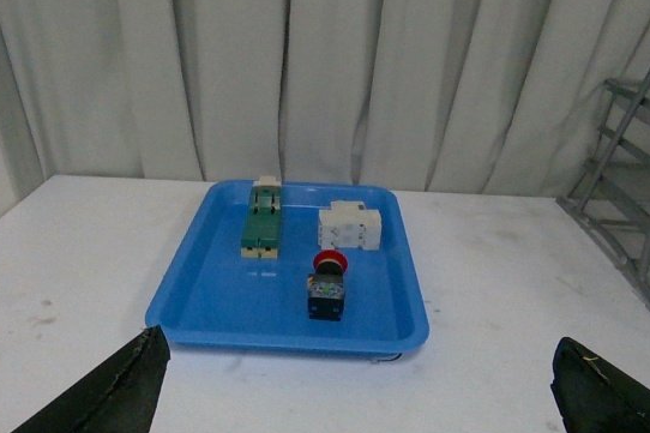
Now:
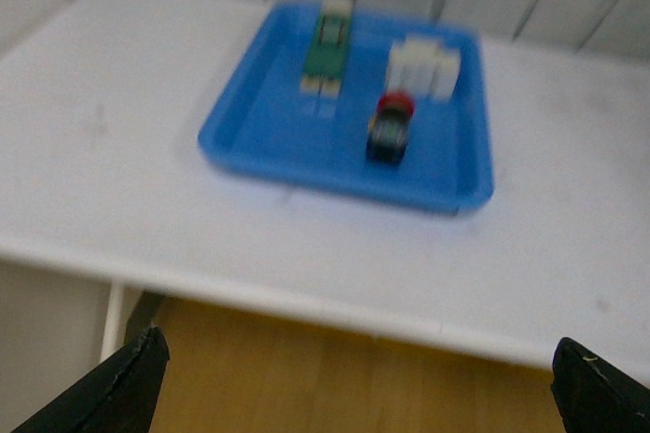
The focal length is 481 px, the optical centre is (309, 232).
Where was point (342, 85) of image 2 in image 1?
[279, 249]
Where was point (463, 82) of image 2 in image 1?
[387, 233]
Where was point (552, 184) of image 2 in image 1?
[482, 314]
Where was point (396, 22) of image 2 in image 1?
[321, 189]
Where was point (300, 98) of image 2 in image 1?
[242, 266]
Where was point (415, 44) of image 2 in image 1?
[340, 207]
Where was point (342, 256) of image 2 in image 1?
[296, 416]
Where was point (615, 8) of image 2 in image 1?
[500, 159]
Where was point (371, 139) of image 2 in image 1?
[311, 297]
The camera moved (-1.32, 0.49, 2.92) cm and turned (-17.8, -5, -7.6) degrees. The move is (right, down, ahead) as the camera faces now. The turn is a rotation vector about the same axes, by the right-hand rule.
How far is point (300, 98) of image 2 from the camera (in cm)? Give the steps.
Same point in image 1: (242, 266)
Lens distortion: small
Corrected for the turn = (242, 266) rotated by (17.8, 5, 7.6) degrees = (289, 108)
Disparity in x = 289 - 300 = -11 px
Pixels from centre = 289 - 309 = -20 px
Depth = (focal length * move right - pixels from centre * move ahead) / disparity = (481 * (-1.32) - (-20) * 2.92) / (-11) = (-634.92 - (-58.4)) / (-11) = -576.52 / (-11) = 52.4 cm
